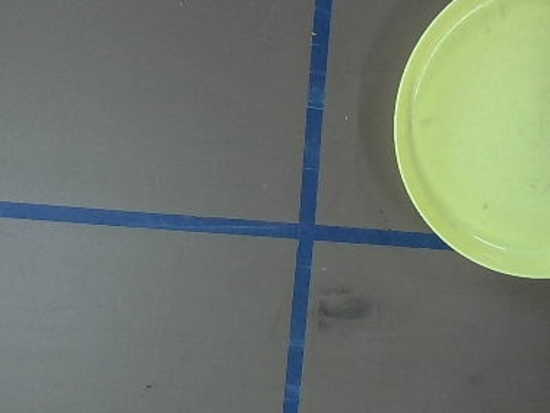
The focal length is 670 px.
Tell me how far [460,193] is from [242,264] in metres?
0.14

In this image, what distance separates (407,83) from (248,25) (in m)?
0.10

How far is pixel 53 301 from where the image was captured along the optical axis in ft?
1.43

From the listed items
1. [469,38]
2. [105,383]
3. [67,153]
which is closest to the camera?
[469,38]

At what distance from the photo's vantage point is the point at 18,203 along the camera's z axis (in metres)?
0.42

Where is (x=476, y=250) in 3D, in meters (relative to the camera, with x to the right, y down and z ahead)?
(0.123, 0.027, 0.404)

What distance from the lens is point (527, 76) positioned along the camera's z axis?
39.3 centimetres

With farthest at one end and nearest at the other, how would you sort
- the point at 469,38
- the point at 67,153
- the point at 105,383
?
the point at 105,383 → the point at 67,153 → the point at 469,38

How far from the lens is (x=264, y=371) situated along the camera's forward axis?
1.439 feet

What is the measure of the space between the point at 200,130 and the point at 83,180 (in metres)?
0.08

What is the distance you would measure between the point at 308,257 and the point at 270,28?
141mm

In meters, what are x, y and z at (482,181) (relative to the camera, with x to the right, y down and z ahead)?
(0.127, -0.015, 0.405)

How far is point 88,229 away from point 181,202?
6.0cm

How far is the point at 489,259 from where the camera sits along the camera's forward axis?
40.4cm

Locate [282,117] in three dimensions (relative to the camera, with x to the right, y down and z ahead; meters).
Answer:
(0.005, -0.054, 0.407)

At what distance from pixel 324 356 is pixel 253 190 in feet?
0.39

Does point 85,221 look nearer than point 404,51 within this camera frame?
No

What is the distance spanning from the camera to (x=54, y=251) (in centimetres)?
42.9

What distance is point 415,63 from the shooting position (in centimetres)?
38.7

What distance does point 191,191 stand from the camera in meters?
0.42

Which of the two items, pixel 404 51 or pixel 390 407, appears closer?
pixel 404 51

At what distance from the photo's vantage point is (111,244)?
427mm
